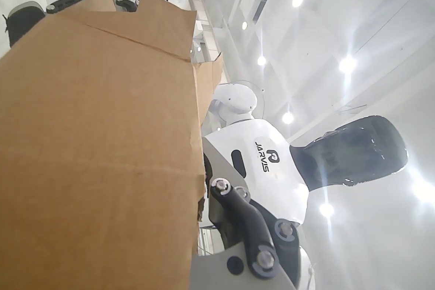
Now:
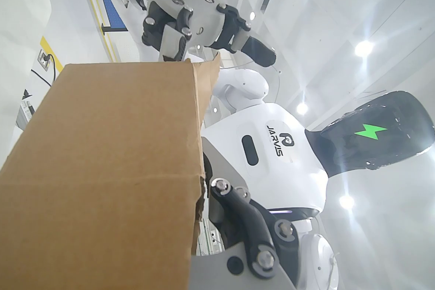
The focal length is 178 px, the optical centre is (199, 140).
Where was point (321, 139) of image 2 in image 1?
[304, 155]
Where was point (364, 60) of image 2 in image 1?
[347, 75]
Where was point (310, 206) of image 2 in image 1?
[291, 220]
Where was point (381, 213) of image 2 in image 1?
[358, 222]
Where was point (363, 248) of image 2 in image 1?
[341, 255]
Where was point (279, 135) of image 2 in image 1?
[266, 151]
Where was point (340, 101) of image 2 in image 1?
[323, 113]
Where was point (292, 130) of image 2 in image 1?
[278, 147]
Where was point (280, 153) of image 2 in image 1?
[266, 169]
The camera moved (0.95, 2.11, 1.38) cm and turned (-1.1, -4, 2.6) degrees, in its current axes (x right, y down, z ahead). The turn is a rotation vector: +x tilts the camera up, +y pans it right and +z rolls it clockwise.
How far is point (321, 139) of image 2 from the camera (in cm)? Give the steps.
In image 1: (304, 155)
Lens distortion: small
With the camera's turn undone = (304, 155) rotated by (1.1, 4, -2.6) degrees = (322, 147)
Shift in y = 147 − 139 = 8 px, too small to triangulate
Depth by eye ≈ 45.3 cm
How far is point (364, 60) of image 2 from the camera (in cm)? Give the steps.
In image 1: (347, 75)
Lens distortion: too large to triangulate
Depth by eye ≈ 329.2 cm
